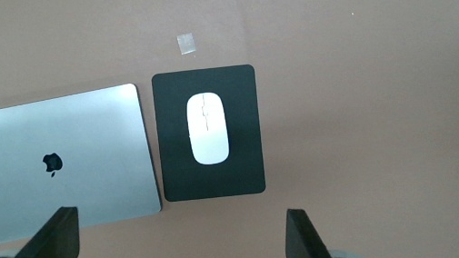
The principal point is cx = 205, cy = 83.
Prompt: Give the 3D coordinates of the white mouse relative to the camera origin, in meters, with the axis convention x right, y down, z forward.
Response: [0.003, 0.067, 0.543]

Prompt: Along the camera axes (x right, y down, z forward), how far is the closed silver laptop from the camera in each direction? Give signed values in meters.
Response: [-0.233, 0.125, 0.556]

